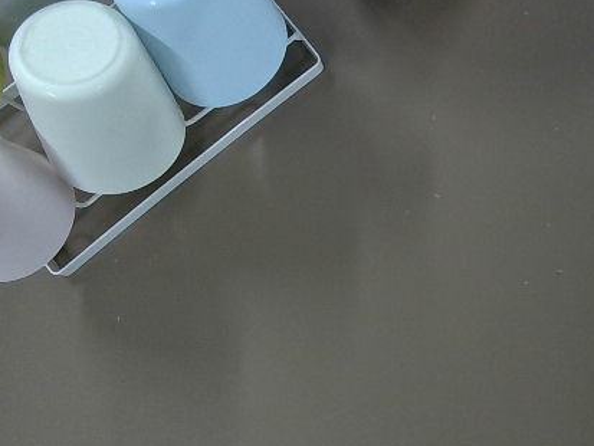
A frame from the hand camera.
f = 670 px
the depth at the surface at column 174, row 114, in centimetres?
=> It's about 36 cm away.
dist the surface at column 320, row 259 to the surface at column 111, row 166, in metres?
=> Somewhere around 0.15 m.
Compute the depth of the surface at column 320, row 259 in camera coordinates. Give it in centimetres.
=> Depth: 43 cm.
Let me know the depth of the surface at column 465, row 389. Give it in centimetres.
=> About 41 cm.
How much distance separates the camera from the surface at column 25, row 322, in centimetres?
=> About 46 cm.
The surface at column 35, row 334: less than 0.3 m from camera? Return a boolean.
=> false
